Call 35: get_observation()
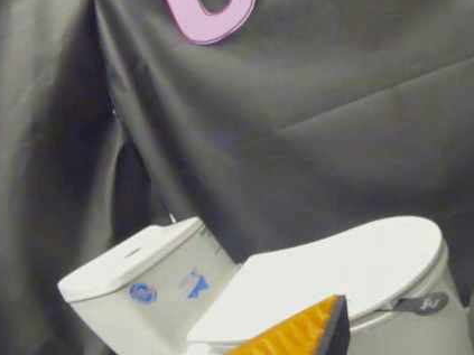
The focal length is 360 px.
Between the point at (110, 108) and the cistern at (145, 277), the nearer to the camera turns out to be the cistern at (145, 277).
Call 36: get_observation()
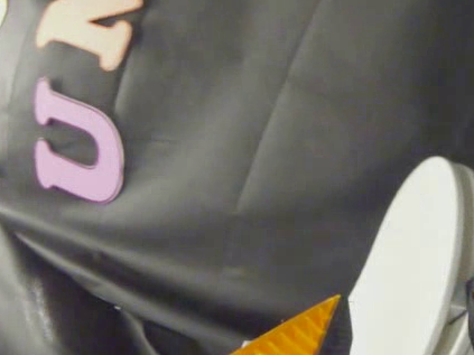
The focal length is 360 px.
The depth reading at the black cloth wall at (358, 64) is 49.7 cm.
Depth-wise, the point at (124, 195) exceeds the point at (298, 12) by 22.4 cm.
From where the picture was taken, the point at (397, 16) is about 45.9 cm away.
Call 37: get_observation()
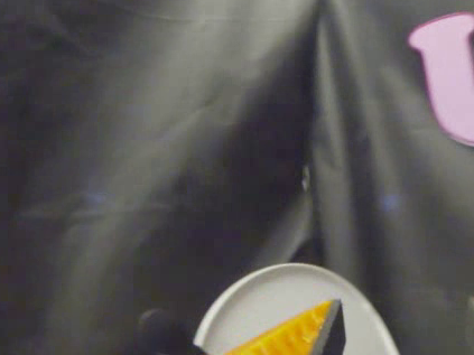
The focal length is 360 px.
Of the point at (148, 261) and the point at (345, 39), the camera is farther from the point at (345, 39).
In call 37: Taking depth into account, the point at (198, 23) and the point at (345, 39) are 33.7 cm apart.
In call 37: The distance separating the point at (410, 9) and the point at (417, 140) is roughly 34.0 cm.
